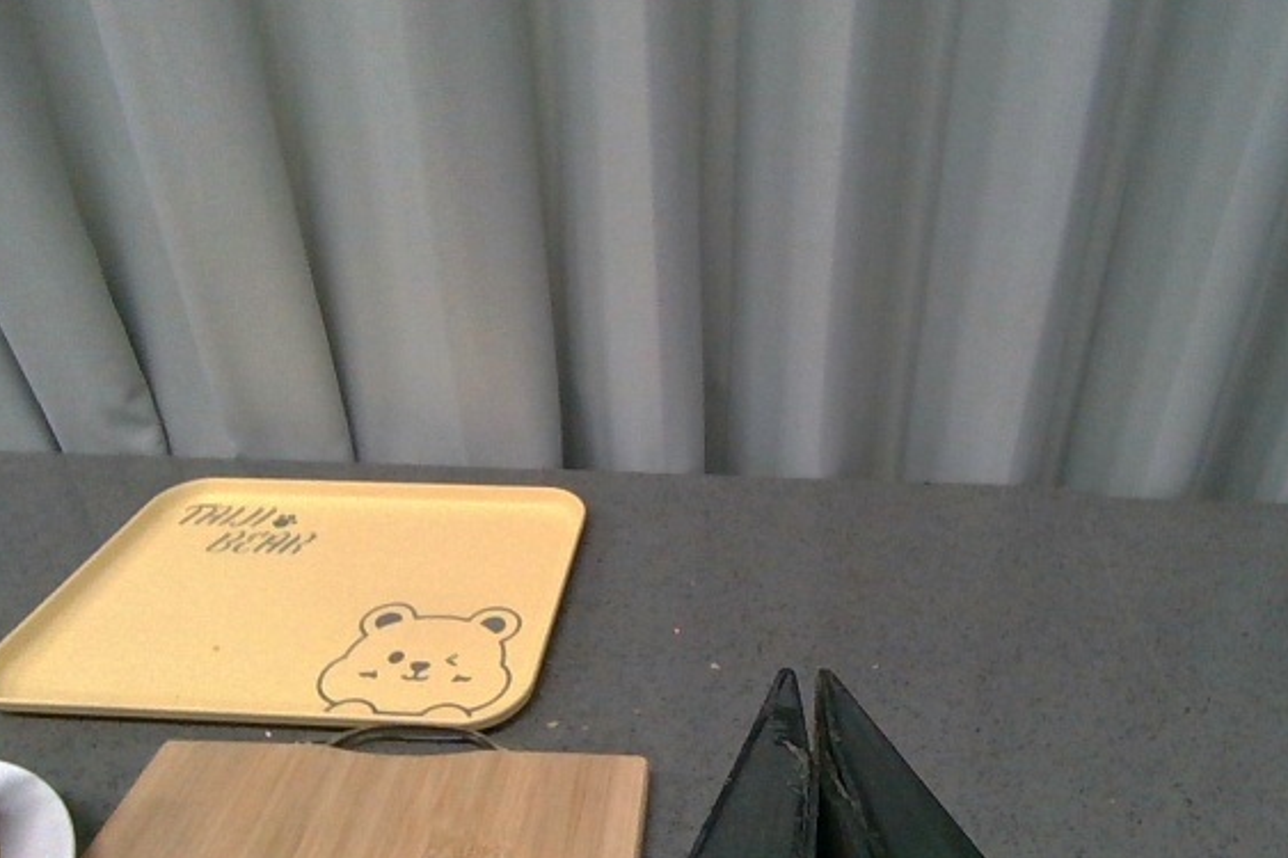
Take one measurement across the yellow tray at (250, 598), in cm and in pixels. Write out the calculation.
Real size ≈ 31.4 cm
Edge pixels: (54, 594), (554, 610)
Apparent size = √((554 − 54)² + (610 − 594)²) = 500 px
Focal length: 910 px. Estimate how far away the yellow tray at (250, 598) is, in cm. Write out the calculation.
Distance = focal length × real size ÷ apparent size = 910 × 31.4 ÷ 500 = 57.1 cm
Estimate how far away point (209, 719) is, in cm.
48.2
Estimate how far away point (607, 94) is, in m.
0.569
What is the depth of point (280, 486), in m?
0.678
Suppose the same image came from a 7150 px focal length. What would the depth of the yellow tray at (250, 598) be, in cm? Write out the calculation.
Distance = focal length × real size ÷ apparent size = 7150 × 31.4 ÷ 500 = 449.0 cm
